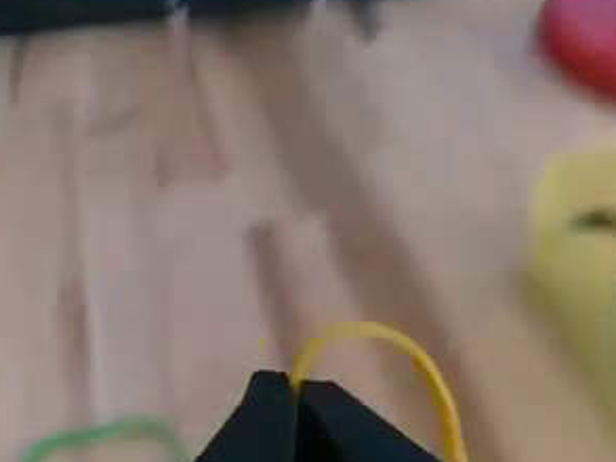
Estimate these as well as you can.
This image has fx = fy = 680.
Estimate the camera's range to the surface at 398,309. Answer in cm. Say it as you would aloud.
Thirty-four centimetres.
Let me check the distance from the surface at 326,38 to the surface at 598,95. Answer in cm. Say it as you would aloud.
Eighteen centimetres.
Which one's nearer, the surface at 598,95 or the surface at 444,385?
The surface at 444,385.
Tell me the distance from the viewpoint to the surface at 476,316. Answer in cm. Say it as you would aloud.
Thirty-five centimetres.
